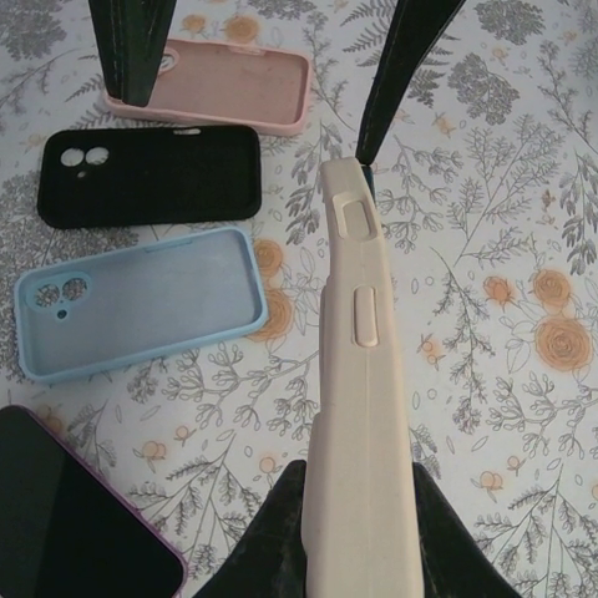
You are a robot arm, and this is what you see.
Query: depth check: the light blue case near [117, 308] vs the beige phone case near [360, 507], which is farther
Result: The light blue case.
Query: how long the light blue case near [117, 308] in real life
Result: 6 inches.
